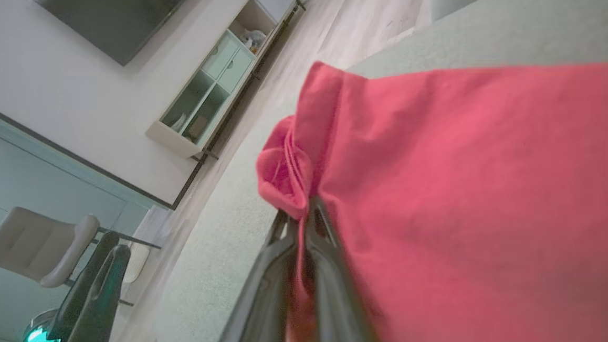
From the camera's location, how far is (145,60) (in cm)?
196.9

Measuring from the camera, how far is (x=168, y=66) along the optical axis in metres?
2.072

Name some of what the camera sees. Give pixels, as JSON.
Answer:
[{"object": "garment", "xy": [462, 184]}]

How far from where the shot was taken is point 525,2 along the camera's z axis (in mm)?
200

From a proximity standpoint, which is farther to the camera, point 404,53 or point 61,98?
point 61,98

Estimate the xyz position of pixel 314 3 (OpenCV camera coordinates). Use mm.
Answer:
(102, -1681, 2657)

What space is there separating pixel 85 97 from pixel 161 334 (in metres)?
2.011

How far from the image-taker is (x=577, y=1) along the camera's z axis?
16.4 centimetres

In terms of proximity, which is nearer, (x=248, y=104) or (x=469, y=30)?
(x=469, y=30)

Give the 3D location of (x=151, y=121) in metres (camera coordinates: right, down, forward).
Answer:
(-1.166, -0.380, 1.963)

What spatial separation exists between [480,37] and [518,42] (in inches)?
1.51

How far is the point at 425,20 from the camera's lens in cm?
102.9

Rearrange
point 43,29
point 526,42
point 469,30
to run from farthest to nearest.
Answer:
point 43,29, point 469,30, point 526,42

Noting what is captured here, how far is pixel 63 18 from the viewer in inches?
62.54

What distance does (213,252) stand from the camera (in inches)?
13.76

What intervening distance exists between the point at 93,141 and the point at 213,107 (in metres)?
0.880

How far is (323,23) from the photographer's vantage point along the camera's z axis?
2.012 meters

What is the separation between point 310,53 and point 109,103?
1.460 meters
